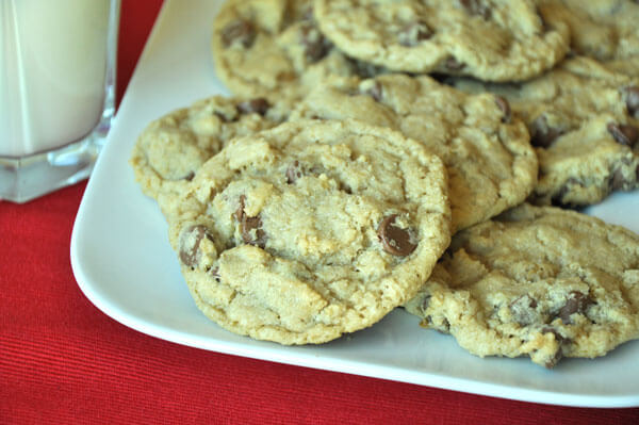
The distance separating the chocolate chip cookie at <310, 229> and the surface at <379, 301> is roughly 3 centimetres.
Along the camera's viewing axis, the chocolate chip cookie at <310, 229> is 29 centimetres out.
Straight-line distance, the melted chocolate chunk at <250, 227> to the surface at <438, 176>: 5 centimetres.
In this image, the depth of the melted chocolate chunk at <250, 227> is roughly 30 centimetres.
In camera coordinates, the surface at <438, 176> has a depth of 31 centimetres.
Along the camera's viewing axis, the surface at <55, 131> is 35 centimetres out.
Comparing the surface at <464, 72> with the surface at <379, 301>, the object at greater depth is the surface at <464, 72>.
